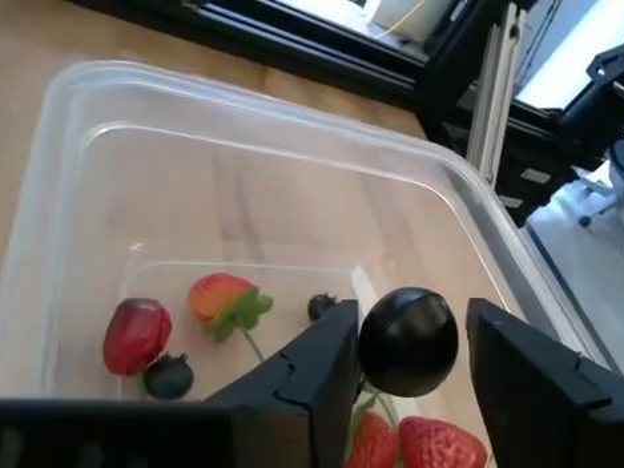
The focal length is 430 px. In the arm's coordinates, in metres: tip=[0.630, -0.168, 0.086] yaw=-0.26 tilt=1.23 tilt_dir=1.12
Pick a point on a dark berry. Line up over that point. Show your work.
Dark berry: pixel (409, 342)
Going straight down, the gripper lands at: (288, 436)
Error right in the picture ~ -0.002 m
Error up in the picture ~ -0.010 m, after correcting for the viewing angle (in raw pixels, the point is above the landing spot)
Picture right, in the arm's axes = (cos(yaw), sin(yaw)) = (cos(-0.26), sin(-0.26)) = (0.966, -0.257)
Picture up, in the arm's axes = (-sin(yaw), cos(yaw)) = (0.257, 0.966)
Move = error right * picture right + error up * picture up = -0.002 * (0.966, -0.257) + (-0.010) * (0.257, 0.966) = (-0.005, -0.009) m
Goal = tip + move = (0.630, -0.168) + (-0.005, -0.009) = (0.625, -0.177) m
Distance to move = sqrt((-0.005)**2 + (-0.009)**2) = 0.010 m
Lined up before the move (within 0.02 m)? 0.010 < 0.02, so yes
